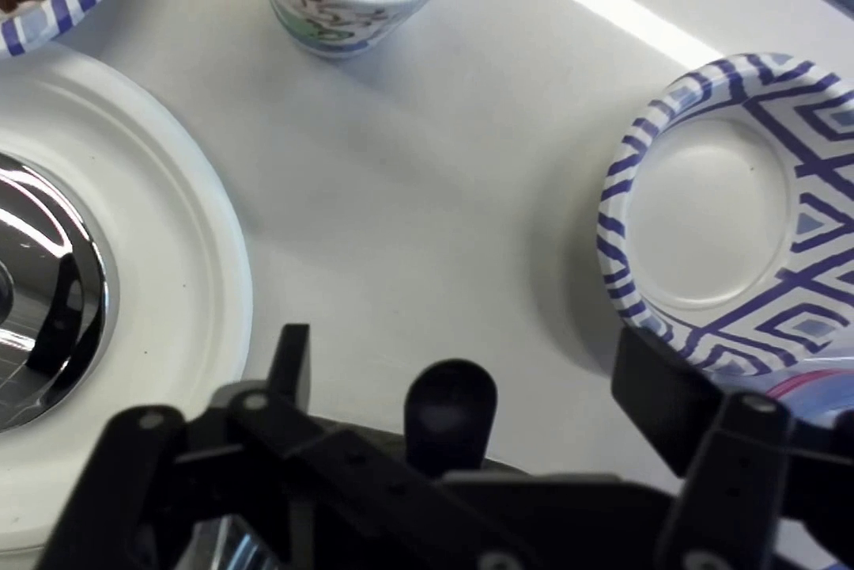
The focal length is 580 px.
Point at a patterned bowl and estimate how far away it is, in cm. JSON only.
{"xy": [725, 216], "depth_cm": 30.3}
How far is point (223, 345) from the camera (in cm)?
26.3
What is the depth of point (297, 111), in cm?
27.1
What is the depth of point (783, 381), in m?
0.28
